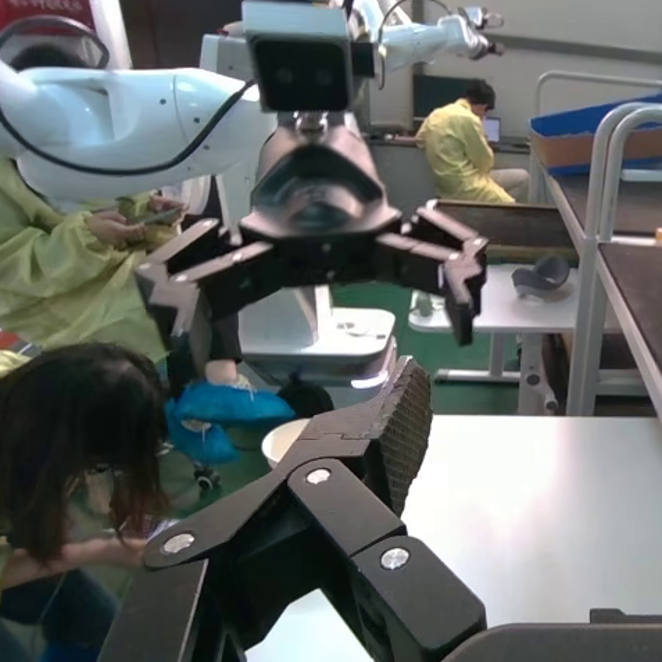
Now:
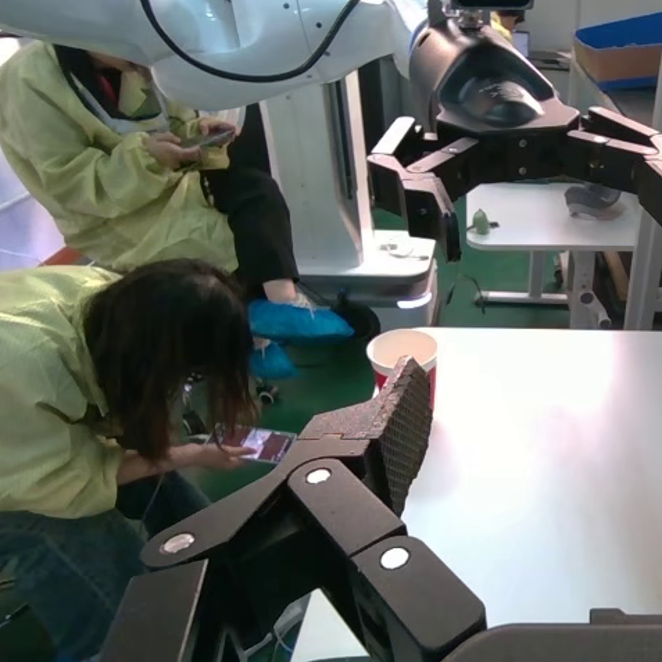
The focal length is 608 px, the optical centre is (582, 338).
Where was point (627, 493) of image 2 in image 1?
[533, 597]
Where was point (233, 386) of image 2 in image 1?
[142, 476]
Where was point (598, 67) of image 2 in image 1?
[546, 154]
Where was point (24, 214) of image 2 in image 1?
out of view
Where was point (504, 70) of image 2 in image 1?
[330, 171]
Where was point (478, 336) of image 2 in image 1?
hidden
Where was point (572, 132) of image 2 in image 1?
[382, 236]
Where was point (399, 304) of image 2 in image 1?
[352, 384]
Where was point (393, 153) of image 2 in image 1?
[167, 260]
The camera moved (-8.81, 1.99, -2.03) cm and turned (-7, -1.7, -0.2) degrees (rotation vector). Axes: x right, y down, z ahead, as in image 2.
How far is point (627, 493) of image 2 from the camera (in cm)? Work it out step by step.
Same point in image 1: (533, 597)
Lens distortion: small
Corrected for the turn = (533, 597) rotated by (7, 1.7, 0.2) degrees = (552, 513)
Shift in x = 552 - 627 = -75 px
Pixels from centre = 552 - 582 = -30 px
Depth = (focal length * move right - pixels from centre * move ahead) / shift = (608 * (-8.81) - (-30) * (-2.03)) / (-75) = (-5356.48 - 60.9) / (-75) = -5417.38 / (-75) = 72.2 cm
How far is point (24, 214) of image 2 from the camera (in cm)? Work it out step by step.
Same point in image 1: out of view, so can't triangulate
Depth by eye ≈ 181.3 cm
